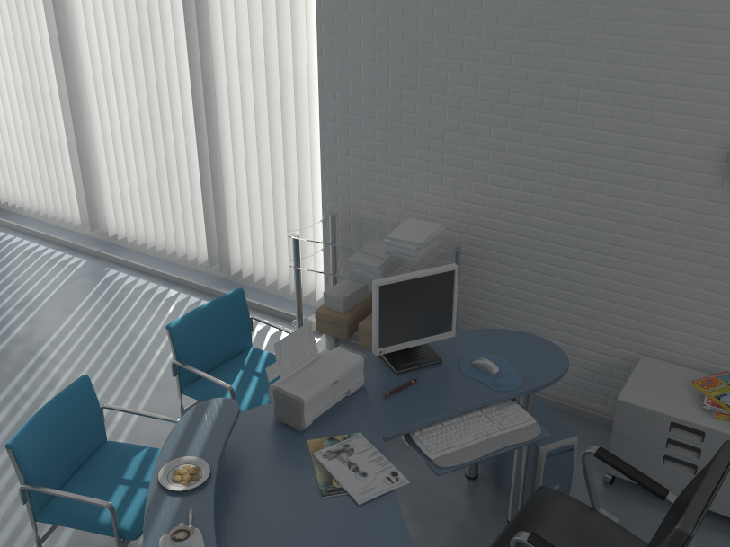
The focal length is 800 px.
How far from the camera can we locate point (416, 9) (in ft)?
12.7

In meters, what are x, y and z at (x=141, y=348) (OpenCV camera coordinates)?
(-1.36, 0.46, 4.84)

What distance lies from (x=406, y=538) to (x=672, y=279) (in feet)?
6.45

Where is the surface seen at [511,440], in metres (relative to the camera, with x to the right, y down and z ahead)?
(0.54, 0.61, 2.94)

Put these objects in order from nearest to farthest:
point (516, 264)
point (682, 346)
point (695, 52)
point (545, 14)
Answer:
point (695, 52) < point (545, 14) < point (682, 346) < point (516, 264)

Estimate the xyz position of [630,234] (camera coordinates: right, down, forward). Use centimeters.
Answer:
(124, -18, 372)

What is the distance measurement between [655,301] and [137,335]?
3.06 m

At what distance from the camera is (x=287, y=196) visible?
4841 millimetres

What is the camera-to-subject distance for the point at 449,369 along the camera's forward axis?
3265 millimetres

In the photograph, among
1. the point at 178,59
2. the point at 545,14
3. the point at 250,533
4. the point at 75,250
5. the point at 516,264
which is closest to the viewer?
the point at 250,533

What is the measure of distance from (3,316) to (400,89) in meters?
3.05

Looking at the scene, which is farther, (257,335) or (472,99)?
(257,335)

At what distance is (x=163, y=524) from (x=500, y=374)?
4.91 ft

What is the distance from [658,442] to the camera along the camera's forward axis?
3.54 m

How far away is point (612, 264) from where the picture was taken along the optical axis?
3828mm

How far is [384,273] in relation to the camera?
416cm

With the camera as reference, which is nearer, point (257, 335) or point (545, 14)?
point (545, 14)

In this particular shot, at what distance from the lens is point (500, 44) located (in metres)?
3.71

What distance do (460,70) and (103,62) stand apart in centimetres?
265

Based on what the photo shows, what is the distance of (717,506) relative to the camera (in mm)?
3498

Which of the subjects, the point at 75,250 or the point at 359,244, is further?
the point at 75,250

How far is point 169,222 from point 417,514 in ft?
9.69

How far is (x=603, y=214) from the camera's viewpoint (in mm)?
3756
